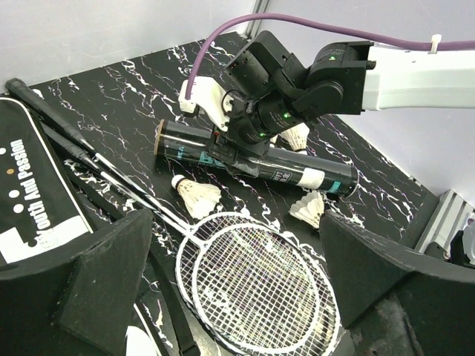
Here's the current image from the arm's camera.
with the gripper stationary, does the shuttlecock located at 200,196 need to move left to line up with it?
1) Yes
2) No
2

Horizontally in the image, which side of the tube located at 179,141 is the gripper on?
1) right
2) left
1

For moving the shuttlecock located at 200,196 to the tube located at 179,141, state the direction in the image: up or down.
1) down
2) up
2

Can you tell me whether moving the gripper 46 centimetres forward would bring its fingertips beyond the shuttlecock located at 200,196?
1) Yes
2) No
1

